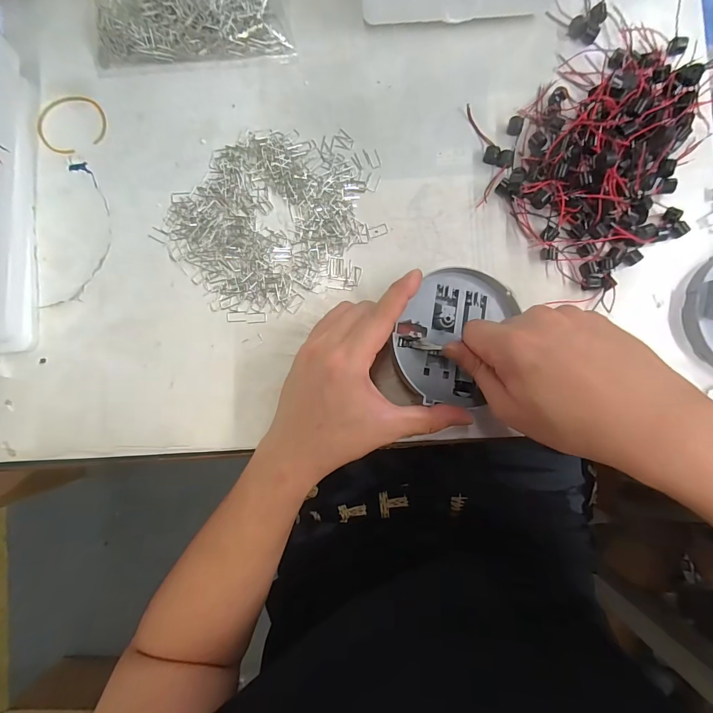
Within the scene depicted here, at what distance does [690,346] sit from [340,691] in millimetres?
404

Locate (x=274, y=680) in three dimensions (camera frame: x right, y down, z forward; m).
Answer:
(-0.065, 0.256, 0.293)

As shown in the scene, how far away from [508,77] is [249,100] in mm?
221

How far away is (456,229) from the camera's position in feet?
1.011

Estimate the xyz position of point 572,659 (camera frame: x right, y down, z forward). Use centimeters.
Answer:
(18.1, 25.5, 31.1)

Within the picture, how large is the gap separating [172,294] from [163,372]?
0.214 ft

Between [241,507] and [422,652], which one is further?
[422,652]

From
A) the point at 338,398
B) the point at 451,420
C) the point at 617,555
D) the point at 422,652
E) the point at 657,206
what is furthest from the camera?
the point at 617,555

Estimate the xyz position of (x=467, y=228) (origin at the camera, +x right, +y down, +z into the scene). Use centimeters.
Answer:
(9.2, -10.6, 30.8)

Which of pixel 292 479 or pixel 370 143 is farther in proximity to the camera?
pixel 370 143

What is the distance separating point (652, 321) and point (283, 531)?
1.101 feet

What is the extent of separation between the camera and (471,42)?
314mm

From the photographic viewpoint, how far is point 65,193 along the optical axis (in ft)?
1.029

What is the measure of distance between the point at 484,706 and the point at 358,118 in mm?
511

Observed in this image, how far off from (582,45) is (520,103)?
65 mm

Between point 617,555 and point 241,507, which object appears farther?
point 617,555

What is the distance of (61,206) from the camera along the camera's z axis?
0.314 meters

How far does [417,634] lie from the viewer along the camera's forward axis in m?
0.343

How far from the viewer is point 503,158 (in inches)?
11.90

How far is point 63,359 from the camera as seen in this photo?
0.306m

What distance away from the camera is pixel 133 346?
30.6 centimetres

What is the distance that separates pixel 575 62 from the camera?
0.305 metres

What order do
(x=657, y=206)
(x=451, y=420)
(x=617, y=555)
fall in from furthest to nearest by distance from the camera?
1. (x=617, y=555)
2. (x=657, y=206)
3. (x=451, y=420)
